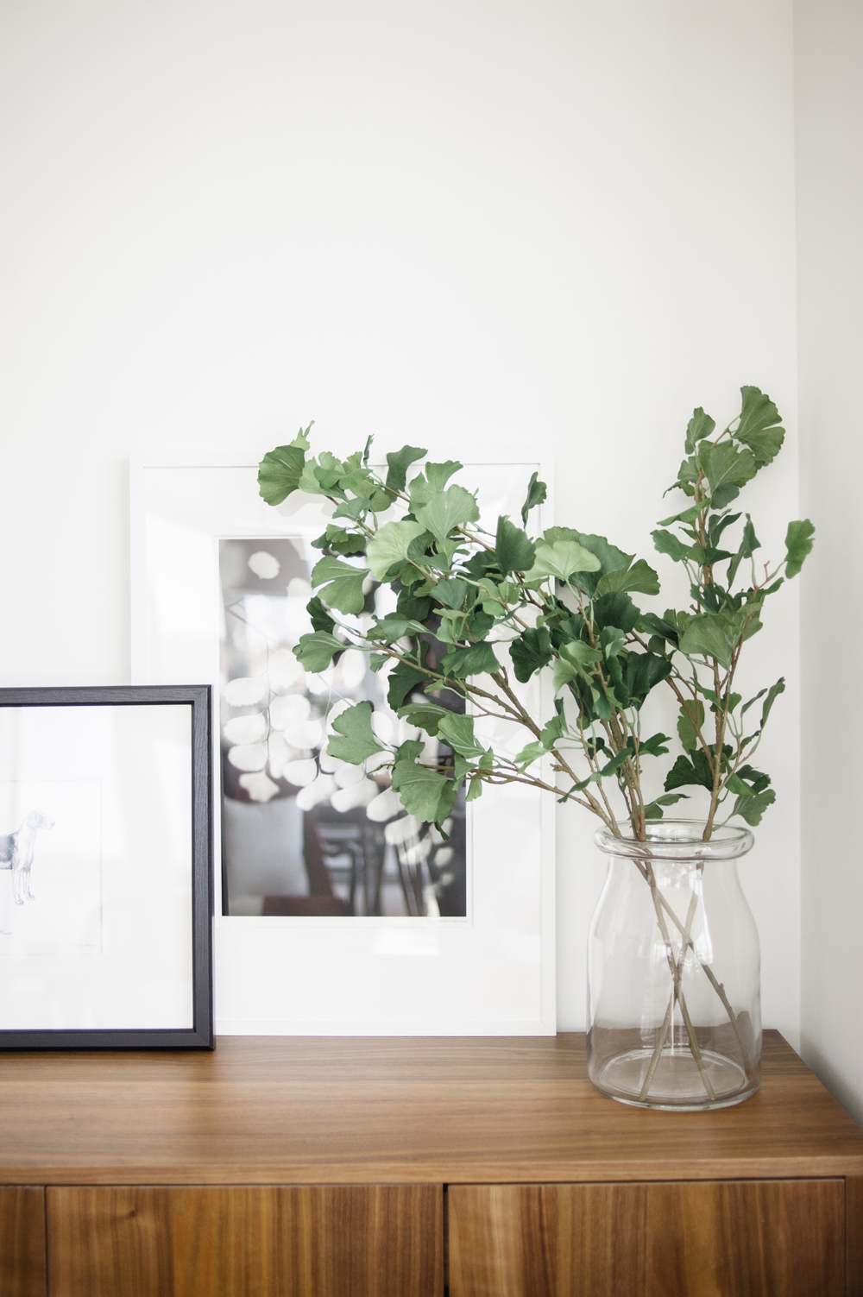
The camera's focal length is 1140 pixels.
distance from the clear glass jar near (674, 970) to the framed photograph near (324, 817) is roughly 37.2 centimetres
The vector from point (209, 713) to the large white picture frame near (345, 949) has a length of 27.5 centimetres.
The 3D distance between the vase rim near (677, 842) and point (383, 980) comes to 34.0 centimetres.
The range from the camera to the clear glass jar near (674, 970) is 101.6 centimetres.
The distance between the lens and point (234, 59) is 118.0 centimetres.
